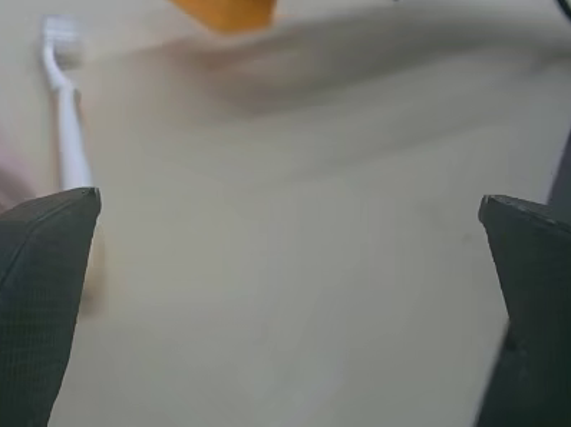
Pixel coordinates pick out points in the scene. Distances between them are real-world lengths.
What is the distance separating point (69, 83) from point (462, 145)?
173 mm

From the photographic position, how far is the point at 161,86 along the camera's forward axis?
10.15 inches

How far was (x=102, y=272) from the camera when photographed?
17.5cm

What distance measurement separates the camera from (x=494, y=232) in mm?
102

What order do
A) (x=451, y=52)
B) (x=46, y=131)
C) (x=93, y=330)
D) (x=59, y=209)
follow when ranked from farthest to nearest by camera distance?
(x=451, y=52) → (x=46, y=131) → (x=93, y=330) → (x=59, y=209)

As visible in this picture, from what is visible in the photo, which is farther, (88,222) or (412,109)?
(412,109)

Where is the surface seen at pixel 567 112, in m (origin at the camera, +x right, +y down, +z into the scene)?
(0.135, -0.049, 0.274)

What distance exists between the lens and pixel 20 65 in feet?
0.857

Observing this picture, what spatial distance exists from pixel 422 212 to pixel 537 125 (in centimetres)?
9.3

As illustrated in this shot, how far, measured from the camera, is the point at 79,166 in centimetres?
19.6

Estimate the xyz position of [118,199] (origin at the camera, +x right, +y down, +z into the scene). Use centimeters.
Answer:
(-6.0, -0.5, 20.0)

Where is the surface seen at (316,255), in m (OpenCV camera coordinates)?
(0.010, 0.014, 0.191)

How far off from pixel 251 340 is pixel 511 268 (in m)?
0.088

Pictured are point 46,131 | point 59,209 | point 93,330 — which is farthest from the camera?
point 46,131

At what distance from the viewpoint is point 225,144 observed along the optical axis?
23.2 centimetres

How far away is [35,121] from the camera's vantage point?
0.229 metres

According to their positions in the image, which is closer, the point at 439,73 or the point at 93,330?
the point at 93,330

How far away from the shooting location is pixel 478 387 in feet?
0.532

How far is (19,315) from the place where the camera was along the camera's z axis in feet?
0.220

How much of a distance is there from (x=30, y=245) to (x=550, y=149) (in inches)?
9.23

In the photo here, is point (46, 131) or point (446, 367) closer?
point (446, 367)

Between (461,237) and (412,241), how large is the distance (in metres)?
0.019

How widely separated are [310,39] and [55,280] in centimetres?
25.2
